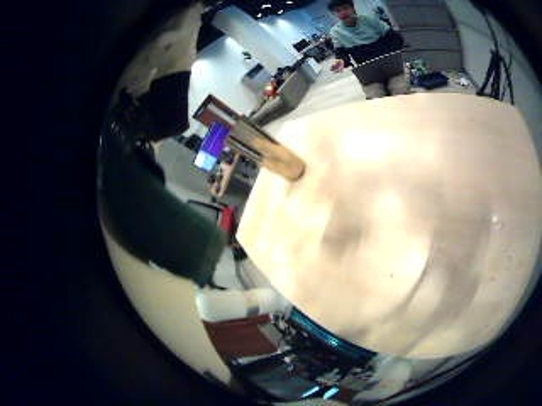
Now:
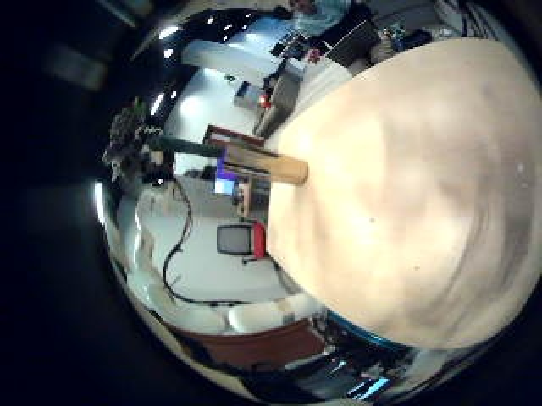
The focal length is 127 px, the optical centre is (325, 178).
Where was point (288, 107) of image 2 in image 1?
[291, 103]
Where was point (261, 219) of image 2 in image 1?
[233, 204]
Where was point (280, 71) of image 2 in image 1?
[296, 67]
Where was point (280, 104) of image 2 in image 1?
[285, 97]
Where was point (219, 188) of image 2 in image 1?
[199, 161]
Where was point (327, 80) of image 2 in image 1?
[338, 90]
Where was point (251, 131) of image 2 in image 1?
[248, 114]
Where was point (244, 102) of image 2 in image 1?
[251, 84]
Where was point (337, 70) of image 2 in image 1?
[351, 84]
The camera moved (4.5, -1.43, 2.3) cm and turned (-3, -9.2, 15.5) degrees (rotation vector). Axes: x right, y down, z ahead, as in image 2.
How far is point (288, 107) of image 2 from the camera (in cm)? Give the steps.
Same point in image 1: (291, 103)
Lens distortion: too large to triangulate
Depth ≈ 244.2 cm
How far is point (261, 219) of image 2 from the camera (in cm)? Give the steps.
Same point in image 1: (233, 204)
Lens distortion: too large to triangulate
Depth ≈ 239.7 cm
